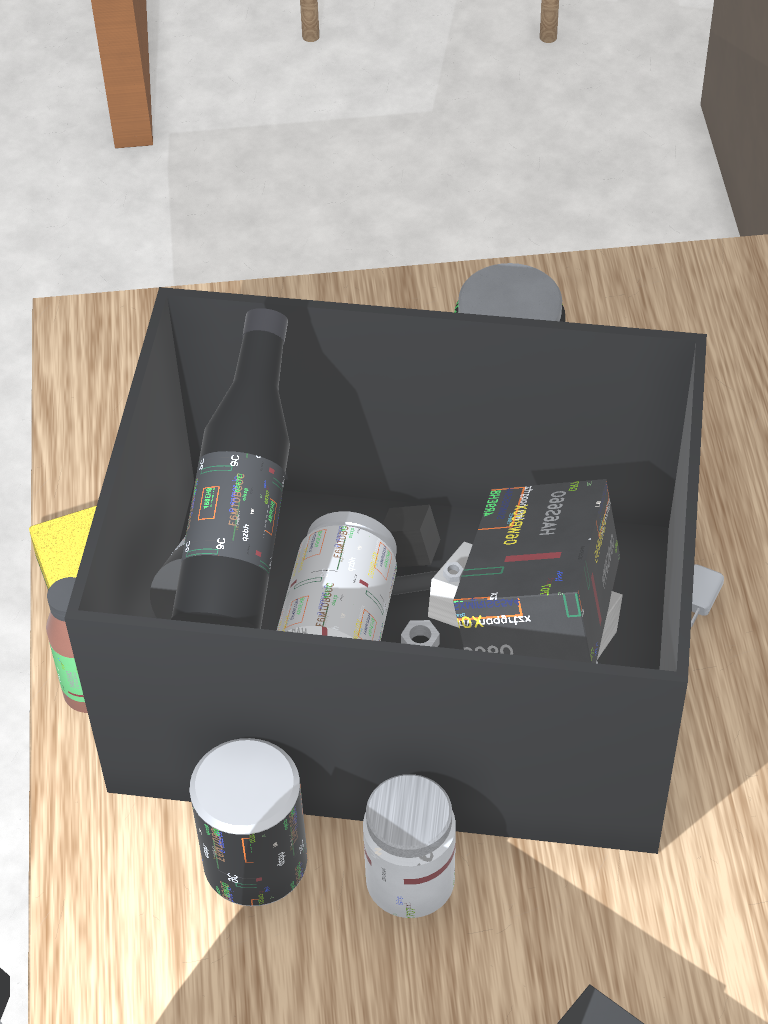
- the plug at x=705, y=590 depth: 1.57 m.
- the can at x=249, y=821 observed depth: 1.35 m.
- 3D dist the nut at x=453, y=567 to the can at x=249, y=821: 0.25 m.
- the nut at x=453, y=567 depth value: 1.48 m.
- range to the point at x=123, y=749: 1.44 m.
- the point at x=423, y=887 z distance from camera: 1.38 m.
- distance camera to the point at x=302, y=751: 1.41 m.
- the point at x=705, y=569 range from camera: 1.58 m.
